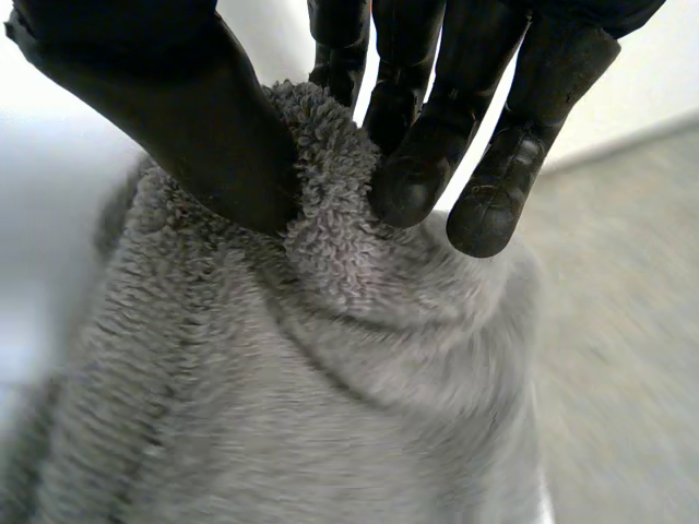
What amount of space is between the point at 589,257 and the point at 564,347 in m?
0.156

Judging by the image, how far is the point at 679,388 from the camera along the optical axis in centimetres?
53.1

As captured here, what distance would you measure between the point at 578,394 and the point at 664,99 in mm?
479

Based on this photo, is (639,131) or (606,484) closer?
(606,484)

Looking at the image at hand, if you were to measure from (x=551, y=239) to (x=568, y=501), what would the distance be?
1.303ft

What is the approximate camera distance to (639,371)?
1.849 feet

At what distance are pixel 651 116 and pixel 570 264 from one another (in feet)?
0.908

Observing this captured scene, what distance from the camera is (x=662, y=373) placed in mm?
549

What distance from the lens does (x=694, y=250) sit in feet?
1.963

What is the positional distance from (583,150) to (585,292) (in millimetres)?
268

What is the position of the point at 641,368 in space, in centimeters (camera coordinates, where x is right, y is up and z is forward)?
(39.2, -14.6, 56.5)

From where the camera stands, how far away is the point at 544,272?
707 mm

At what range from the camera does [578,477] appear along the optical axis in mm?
545

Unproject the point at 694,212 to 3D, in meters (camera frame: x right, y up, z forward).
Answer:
(0.509, 0.067, 0.622)

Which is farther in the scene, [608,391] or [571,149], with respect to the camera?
[571,149]

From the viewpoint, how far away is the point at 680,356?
0.547 metres

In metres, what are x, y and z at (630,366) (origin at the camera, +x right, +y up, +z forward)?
(0.383, -0.145, 0.573)

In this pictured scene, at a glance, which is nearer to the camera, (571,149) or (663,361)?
(663,361)

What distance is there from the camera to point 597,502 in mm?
522

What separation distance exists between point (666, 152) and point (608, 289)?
25.9cm

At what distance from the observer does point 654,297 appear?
1.957 feet
